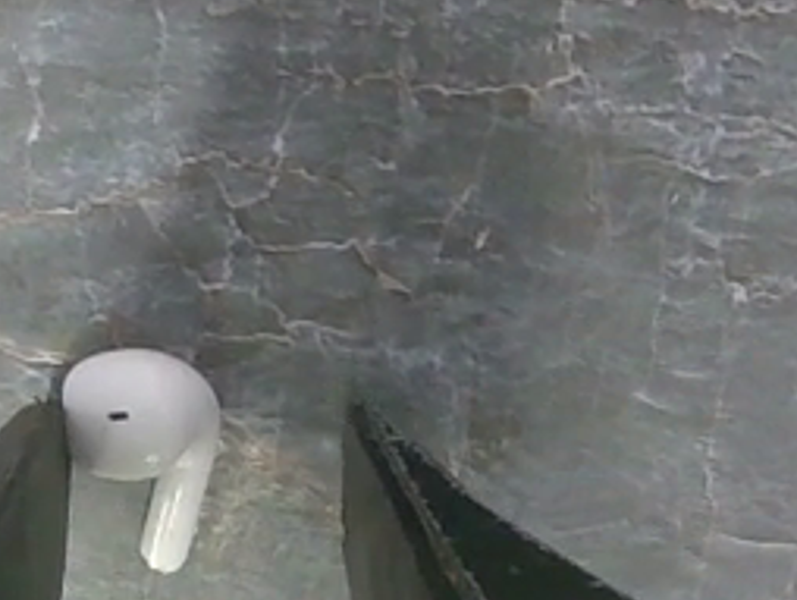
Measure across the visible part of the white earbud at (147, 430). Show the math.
Actual size: about 2.3 cm
Endpoints: (95, 355), (199, 505)
Size in pixels = sqrt((199 - 95)^2 + (505 - 355)^2) = 183 px
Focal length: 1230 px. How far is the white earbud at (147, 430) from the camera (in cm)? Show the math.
Distance from the camera = focal length * actual size / size in pixels = 1230 * 2.3 / 183 = 15.5 cm
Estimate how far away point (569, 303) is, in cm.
14.5
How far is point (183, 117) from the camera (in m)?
0.14
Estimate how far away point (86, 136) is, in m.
0.14
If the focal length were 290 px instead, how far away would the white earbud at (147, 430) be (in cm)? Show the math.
Distance from the camera = focal length * actual size / size in pixels = 290 * 2.3 / 183 = 3.6 cm
